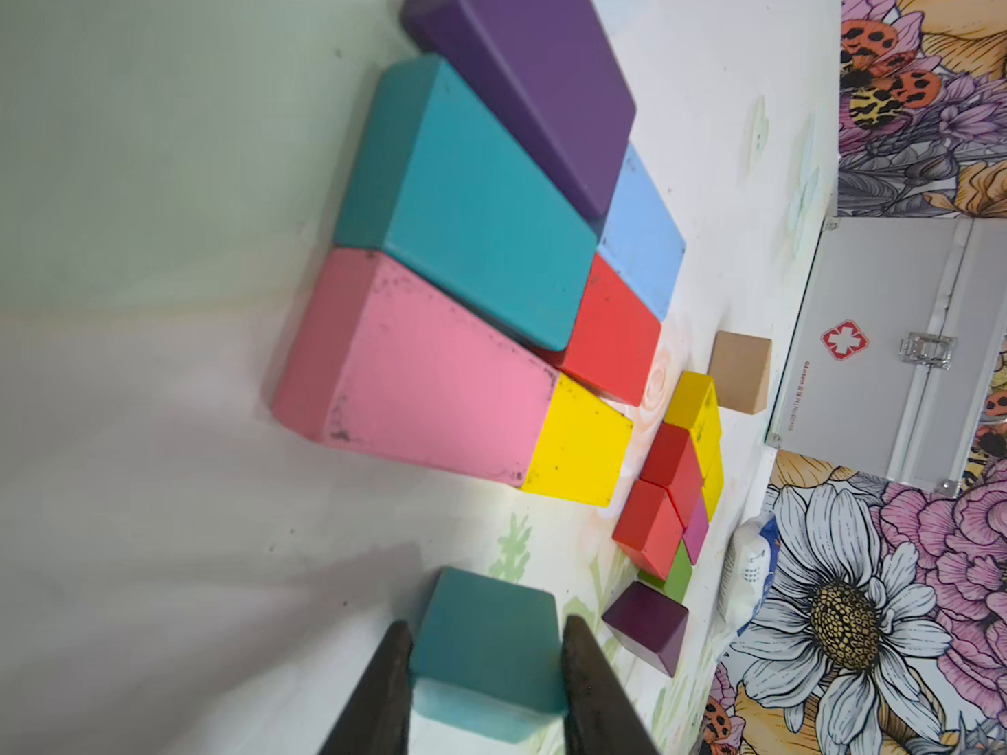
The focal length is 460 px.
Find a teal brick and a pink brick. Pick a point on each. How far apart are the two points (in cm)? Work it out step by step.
Teal brick: pixel (451, 200), depth ≈ 7.6 cm
Pink brick: pixel (405, 383), depth ≈ 7.7 cm
Difference in the image plane ≈ 2.9 cm
Depth difference = 7.7 − 7.6 = 0.1 cm
Straight-line distance = √(difference in the image plane² + depth difference²) = √(2.9² + 0.1²) = 2.9 cm
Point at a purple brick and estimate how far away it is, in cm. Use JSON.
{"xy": [643, 617], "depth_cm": 23.1}
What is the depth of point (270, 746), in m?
0.088
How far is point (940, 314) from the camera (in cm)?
45.7
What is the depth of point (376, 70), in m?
0.077
